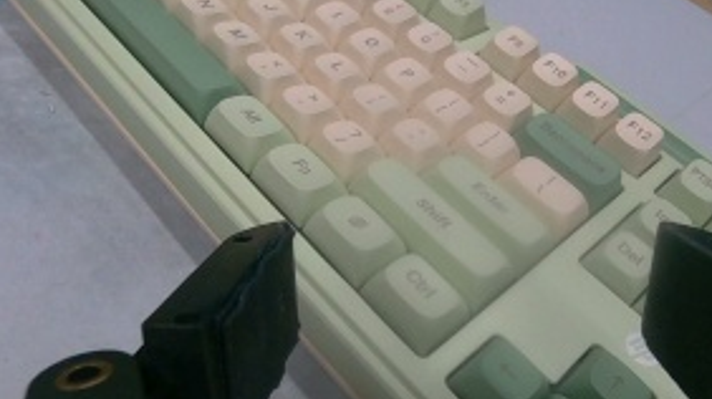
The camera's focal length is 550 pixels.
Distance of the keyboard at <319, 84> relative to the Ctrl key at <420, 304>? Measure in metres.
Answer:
0.086 metres
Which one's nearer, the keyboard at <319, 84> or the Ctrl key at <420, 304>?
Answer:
The Ctrl key
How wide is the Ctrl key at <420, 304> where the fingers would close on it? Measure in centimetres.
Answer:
2.2 centimetres
